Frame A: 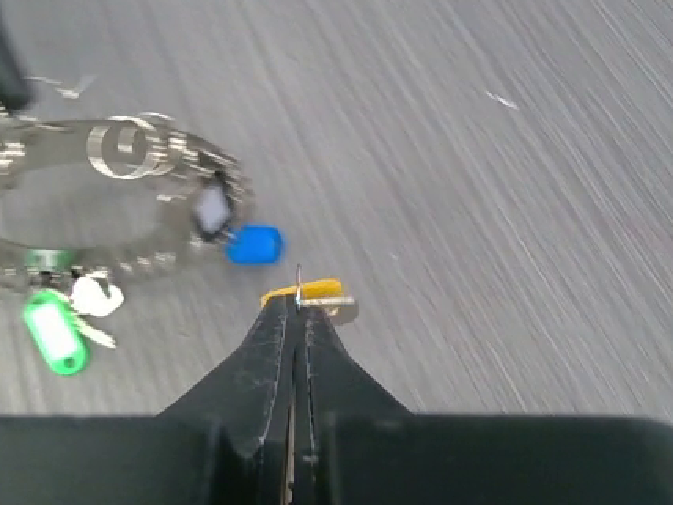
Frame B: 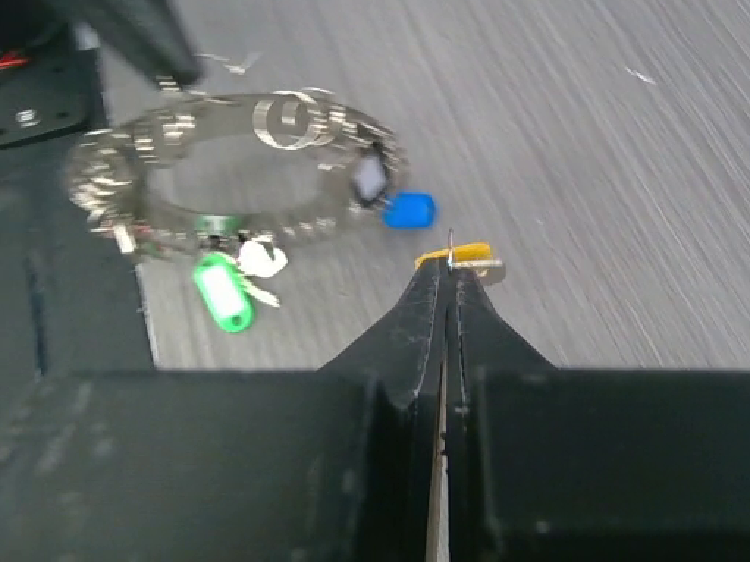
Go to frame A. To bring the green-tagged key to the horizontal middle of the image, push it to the right.
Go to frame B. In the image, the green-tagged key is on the left.
